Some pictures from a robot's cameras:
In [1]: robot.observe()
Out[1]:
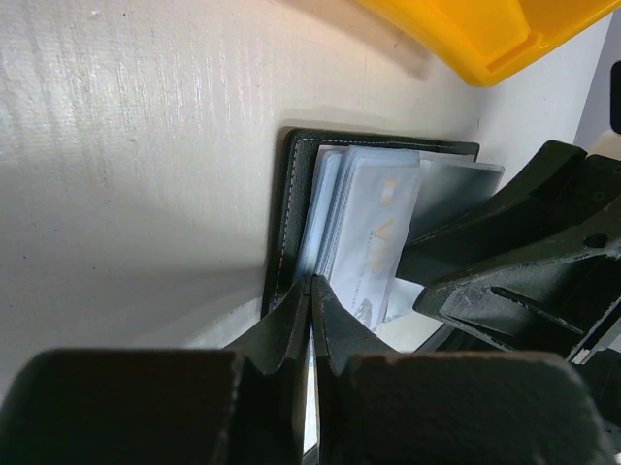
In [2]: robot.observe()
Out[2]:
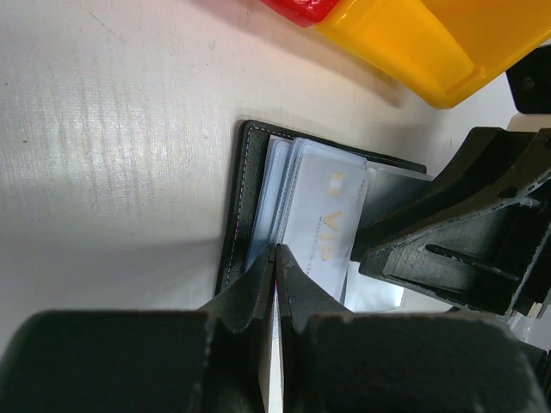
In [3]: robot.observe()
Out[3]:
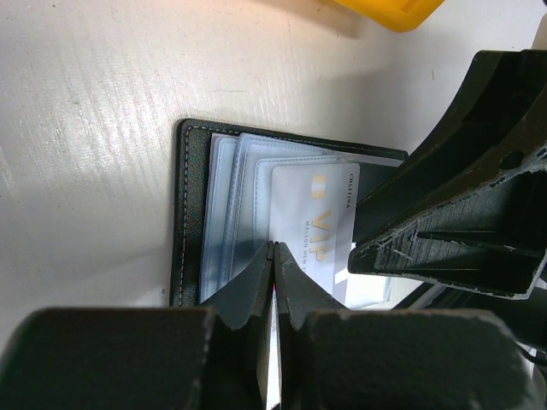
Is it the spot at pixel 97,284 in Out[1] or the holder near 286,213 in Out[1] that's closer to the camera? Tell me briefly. Looks like the spot at pixel 97,284 in Out[1].
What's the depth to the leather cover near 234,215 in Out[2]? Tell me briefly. The depth is 14.0 centimeters.
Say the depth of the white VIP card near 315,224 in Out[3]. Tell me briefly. Roughly 16.4 centimeters.
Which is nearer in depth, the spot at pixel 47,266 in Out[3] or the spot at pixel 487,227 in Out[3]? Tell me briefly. The spot at pixel 47,266 in Out[3], by the look of it.
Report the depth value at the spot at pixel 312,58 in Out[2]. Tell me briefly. About 15.8 centimeters from the camera.
